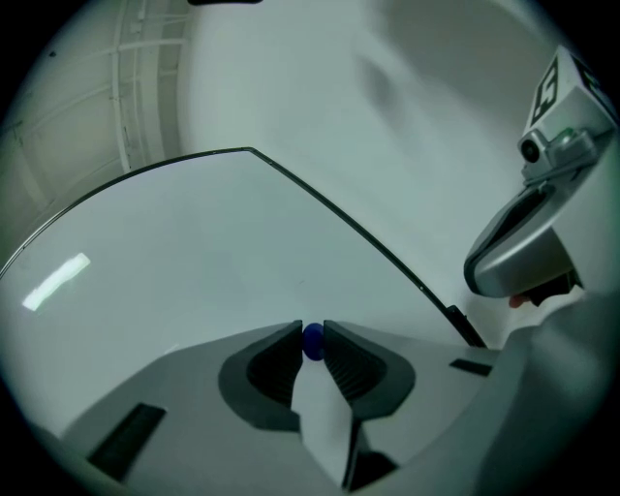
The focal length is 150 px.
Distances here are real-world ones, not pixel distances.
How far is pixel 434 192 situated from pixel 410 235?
0.298ft

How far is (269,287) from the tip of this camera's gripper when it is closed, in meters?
0.05

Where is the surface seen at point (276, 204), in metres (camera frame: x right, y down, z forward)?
(-0.050, -0.063, 0.204)

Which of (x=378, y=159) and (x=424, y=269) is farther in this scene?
(x=424, y=269)

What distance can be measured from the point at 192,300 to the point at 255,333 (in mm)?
60

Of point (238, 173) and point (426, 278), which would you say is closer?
point (238, 173)

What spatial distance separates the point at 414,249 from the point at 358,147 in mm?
220

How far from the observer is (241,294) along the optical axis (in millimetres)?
116

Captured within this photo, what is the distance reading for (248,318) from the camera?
106 mm

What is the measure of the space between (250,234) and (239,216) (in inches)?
1.30

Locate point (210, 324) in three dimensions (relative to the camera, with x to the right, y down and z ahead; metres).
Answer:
(-0.077, 0.059, 0.092)

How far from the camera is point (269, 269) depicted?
139 mm

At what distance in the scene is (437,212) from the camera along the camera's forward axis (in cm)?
19.7

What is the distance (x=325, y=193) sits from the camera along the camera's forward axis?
32.6 centimetres

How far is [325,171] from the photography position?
297mm

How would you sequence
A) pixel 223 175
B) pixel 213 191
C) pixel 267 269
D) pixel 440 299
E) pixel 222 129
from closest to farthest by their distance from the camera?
pixel 267 269
pixel 213 191
pixel 223 175
pixel 440 299
pixel 222 129

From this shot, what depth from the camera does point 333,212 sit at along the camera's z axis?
0.789ft

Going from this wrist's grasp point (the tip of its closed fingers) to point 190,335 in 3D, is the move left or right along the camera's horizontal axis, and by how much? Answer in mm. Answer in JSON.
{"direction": "left", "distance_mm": 98}

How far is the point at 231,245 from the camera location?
141 mm

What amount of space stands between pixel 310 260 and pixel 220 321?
10.6cm

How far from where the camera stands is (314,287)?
0.473 ft

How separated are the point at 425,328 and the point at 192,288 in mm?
275

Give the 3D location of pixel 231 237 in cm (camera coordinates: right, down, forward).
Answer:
(-8.6, -1.1, 14.6)

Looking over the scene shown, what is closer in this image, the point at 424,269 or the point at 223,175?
the point at 223,175

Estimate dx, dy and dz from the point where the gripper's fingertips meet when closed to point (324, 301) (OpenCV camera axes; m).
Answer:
(0.005, -0.001, 0.028)

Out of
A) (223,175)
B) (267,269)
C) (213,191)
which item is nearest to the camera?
(267,269)

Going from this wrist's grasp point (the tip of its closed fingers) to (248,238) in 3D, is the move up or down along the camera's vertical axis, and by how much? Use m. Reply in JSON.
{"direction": "up", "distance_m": 0.063}
